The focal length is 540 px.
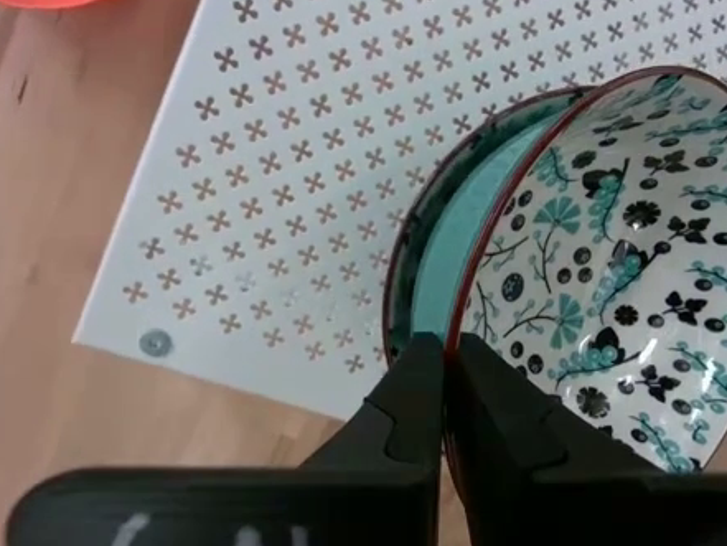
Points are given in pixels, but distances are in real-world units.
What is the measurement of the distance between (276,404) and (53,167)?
18.5 cm

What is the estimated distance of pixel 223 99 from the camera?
172 mm

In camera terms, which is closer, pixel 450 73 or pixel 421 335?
pixel 421 335

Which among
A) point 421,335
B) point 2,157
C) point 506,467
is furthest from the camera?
point 2,157

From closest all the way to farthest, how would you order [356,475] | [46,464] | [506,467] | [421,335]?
[356,475], [506,467], [421,335], [46,464]

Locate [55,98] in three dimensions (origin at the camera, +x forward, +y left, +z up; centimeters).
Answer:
(28.4, 15.7, 9.0)

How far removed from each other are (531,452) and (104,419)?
0.325 meters

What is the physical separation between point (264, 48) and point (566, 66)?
109 mm

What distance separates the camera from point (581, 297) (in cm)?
16.5

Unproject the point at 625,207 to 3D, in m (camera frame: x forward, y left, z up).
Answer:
(0.159, -0.081, 0.020)

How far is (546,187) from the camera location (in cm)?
14.6

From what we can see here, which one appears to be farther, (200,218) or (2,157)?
(2,157)

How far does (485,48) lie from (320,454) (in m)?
0.166

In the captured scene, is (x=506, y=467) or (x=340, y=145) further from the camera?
(x=340, y=145)

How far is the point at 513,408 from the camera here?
72 mm

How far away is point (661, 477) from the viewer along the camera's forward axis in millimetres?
35

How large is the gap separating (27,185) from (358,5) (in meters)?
0.213

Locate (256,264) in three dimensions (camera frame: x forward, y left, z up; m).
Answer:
(0.187, 0.036, 0.003)

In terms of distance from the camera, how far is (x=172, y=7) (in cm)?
28.3

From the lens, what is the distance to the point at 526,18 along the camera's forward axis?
0.610 ft

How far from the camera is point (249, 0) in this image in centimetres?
16.7

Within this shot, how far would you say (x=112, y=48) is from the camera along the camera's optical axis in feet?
0.929
